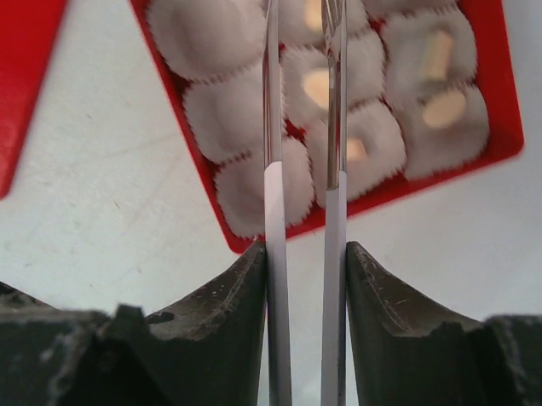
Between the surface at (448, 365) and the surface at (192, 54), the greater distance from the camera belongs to the surface at (192, 54).
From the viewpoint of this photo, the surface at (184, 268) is 13.8 inches away.
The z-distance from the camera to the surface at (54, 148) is 12.6 inches.
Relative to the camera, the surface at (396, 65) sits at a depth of 11.6 inches.
